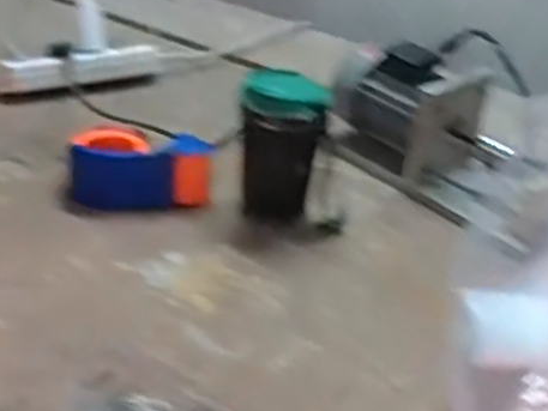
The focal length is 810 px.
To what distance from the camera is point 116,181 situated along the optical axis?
2.547 ft

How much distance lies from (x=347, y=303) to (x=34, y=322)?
26.2 cm

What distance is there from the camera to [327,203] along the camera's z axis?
808mm

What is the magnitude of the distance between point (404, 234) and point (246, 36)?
49.4 centimetres

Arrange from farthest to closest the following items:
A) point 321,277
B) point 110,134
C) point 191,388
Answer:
point 110,134
point 321,277
point 191,388

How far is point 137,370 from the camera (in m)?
0.618

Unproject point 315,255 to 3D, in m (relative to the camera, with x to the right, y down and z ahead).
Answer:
(0.040, 0.048, 0.772)

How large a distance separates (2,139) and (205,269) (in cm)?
36.4

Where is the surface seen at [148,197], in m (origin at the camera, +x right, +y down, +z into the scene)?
(-0.121, -0.008, 0.790)

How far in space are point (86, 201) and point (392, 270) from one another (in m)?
0.296

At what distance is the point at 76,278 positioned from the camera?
70.1 cm

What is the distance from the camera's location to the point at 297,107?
2.443 ft

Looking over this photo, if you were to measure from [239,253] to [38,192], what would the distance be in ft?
0.689

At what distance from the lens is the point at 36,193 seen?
80.0 cm

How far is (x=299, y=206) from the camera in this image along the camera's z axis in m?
0.797

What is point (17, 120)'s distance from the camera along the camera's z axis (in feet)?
3.164

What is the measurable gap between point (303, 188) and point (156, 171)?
0.467 ft

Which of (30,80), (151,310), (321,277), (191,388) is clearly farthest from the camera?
(30,80)

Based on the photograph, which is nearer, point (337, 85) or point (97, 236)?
point (97, 236)

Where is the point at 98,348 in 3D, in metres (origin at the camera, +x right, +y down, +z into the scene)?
(-0.134, 0.109, 0.631)

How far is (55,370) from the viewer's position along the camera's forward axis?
2.008ft

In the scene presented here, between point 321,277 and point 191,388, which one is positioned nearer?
point 191,388

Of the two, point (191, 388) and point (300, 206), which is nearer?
point (191, 388)
